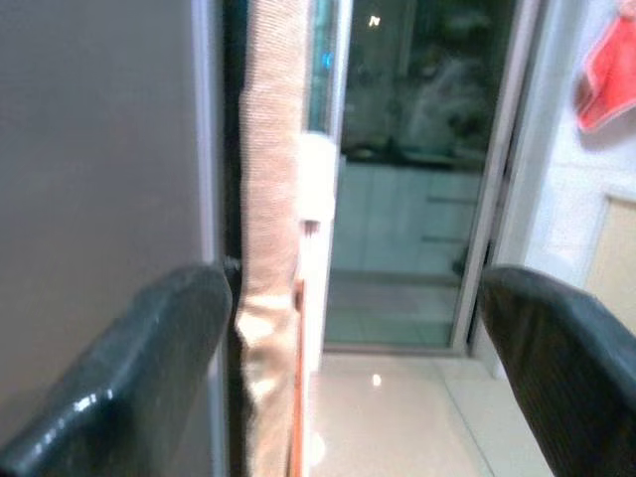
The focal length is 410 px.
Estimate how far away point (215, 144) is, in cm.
19.1
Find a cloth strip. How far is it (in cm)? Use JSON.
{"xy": [272, 199], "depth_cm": 20.4}
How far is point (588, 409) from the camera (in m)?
0.063
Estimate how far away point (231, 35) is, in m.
0.179
